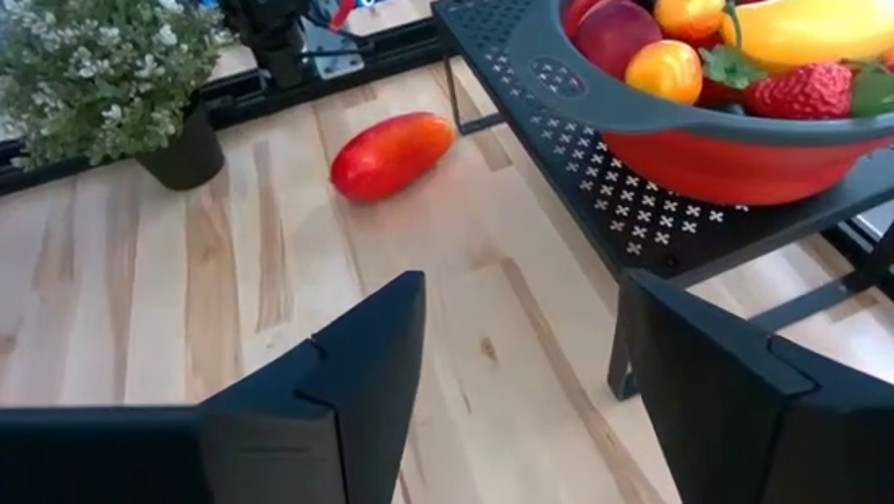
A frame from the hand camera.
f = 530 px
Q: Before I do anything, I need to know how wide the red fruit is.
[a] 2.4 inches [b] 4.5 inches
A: [a]
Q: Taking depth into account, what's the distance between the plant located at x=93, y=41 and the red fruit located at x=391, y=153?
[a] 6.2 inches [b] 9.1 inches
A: [b]
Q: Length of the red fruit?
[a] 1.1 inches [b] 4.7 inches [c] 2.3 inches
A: [b]
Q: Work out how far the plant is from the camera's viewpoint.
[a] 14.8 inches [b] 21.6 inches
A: [a]
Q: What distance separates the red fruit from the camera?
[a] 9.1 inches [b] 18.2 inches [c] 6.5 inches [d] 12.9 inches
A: [b]
